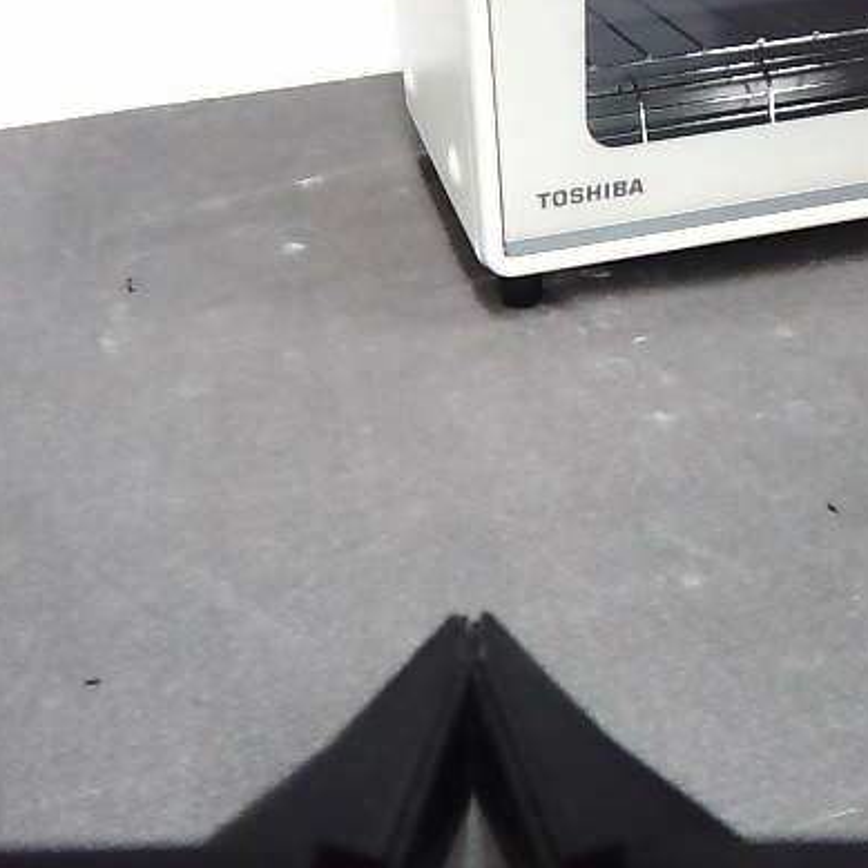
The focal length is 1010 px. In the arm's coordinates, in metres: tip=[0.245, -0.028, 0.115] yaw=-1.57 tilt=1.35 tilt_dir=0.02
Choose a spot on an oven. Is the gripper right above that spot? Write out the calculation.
Oven: at (639, 79)
Where the gripper would land: below the image
Offset right in the image ≈ 0.058 m
Offset up in the image ≈ 0.283 m
Image right, in the arm's axes = (cos(yaw), sin(yaw)) = (cos(-1.57), sin(-1.57)) = (0.001, -1.000)
Image up, in the arm's axes = (-sin(yaw), cos(yaw)) = (1.000, 0.001)
Move = offset right * image right + offset up * image up = 0.058 * (0.001, -1.000) + 0.283 * (1.000, 0.001) = (0.283, -0.058) m
Goal = tip + move = (0.245, -0.028) + (0.283, -0.058) = (0.528, -0.086) m
Distance to move = sqrt(0.283^2 + (-0.058)^2) = 0.289 m
Lined up (within 0.02 m)? 0.289 >= 0.02, so no
